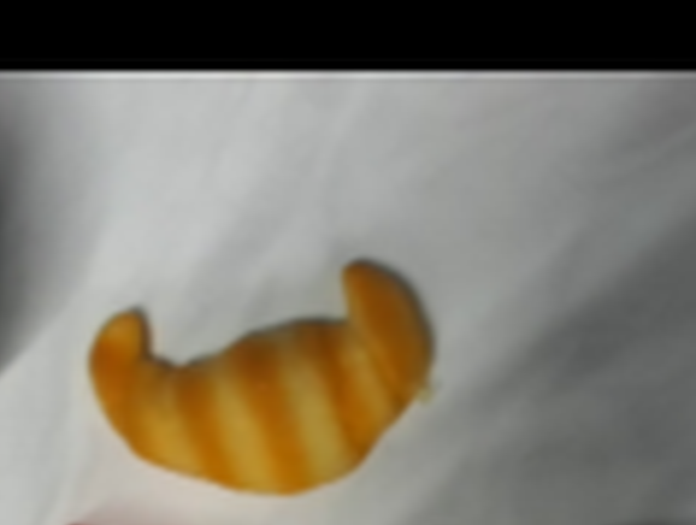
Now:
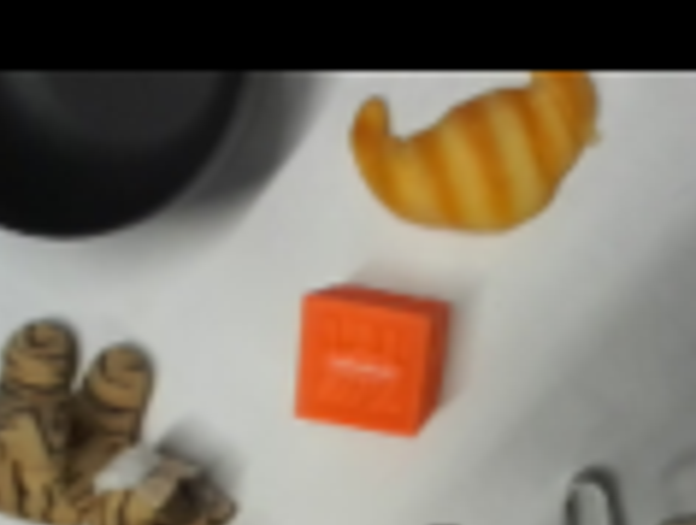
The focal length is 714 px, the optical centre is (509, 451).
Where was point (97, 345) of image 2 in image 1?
out of view
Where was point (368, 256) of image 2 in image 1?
[111, 499]
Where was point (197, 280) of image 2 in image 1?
out of view
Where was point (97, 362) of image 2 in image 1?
out of view
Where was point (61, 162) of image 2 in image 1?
out of view
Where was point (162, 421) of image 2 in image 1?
out of view
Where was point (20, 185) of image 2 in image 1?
out of view
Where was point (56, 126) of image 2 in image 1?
out of view
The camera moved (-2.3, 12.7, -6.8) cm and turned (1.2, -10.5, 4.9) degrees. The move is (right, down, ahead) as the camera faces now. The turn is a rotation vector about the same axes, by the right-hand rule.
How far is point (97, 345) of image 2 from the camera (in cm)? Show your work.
In image 1: out of view, so can't triangulate
Depth ≈ 36.3 cm
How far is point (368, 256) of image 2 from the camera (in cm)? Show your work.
In image 1: (111, 499)
Lens distortion: small
Without the rotation = (111, 499) rotated by (-1.2, 10.5, -4.9) degrees = (273, 536)
Shift in y = 536 − 256 = 280 px
Pixels from centre = 536 − 451 = 85 px
Depth = (focal length × move down − pixels from centre × move ahead) / shift = (714 × 12.7 − 85 × (-6.8)) / 280 = (9067.8 − (-578)) / 280 = 9645.8 / 280 = 34.4 cm
